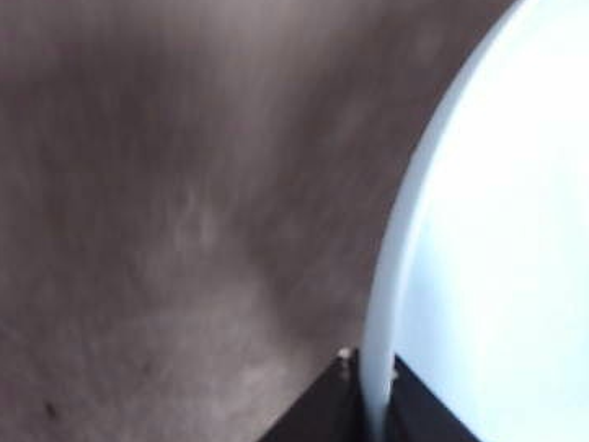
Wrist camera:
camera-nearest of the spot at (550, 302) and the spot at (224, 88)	spot at (550, 302)
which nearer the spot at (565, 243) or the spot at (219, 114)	spot at (565, 243)
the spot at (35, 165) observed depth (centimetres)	24.4
